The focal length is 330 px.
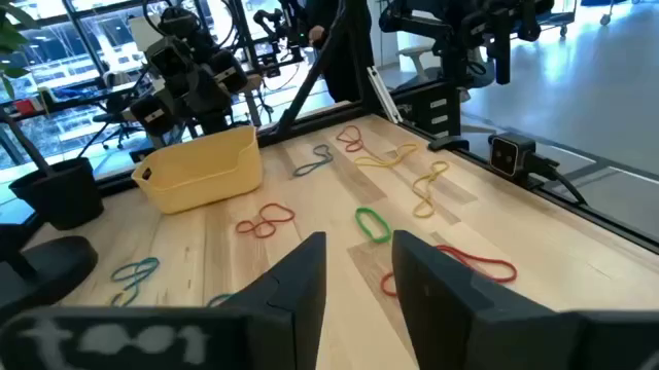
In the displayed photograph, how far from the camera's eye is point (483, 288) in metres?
0.068

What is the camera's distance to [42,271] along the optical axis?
43.0 cm

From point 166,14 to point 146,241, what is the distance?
0.382 m

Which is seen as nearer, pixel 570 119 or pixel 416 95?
pixel 416 95

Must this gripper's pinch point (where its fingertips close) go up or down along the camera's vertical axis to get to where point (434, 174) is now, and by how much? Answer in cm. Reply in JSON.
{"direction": "up", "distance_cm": 4.0}

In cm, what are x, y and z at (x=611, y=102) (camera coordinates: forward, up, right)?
(263.9, 69.3, 223.5)

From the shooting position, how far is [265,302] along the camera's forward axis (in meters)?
0.062

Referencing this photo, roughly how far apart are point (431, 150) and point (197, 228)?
0.395 metres

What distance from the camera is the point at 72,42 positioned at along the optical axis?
3250 mm

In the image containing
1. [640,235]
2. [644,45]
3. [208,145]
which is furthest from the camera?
[644,45]

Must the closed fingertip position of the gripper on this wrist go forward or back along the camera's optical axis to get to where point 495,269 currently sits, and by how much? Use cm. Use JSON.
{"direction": "forward", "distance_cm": 20.1}

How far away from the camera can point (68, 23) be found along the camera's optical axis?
3.184m

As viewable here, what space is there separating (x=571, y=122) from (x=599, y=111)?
283mm

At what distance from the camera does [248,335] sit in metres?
0.036

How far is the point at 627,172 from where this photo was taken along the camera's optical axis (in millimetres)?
1880

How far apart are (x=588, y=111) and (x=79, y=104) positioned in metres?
4.591

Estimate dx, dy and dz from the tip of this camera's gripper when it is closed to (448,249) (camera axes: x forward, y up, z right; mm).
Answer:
(239, -45, 112)

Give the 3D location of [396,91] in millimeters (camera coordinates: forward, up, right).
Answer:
(844, 245, 165)

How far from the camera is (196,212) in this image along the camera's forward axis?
54.7cm

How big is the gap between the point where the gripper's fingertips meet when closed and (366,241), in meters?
0.285

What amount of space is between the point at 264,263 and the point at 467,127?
2767mm

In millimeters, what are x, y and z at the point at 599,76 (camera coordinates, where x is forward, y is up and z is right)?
(3123, 1064, 2537)

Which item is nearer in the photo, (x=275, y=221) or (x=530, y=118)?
(x=275, y=221)

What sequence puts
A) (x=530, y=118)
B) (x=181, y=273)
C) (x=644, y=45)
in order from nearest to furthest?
(x=181, y=273)
(x=530, y=118)
(x=644, y=45)

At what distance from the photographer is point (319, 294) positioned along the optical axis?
83 mm

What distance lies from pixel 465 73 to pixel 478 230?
0.619 m

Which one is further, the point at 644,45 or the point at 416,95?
the point at 644,45
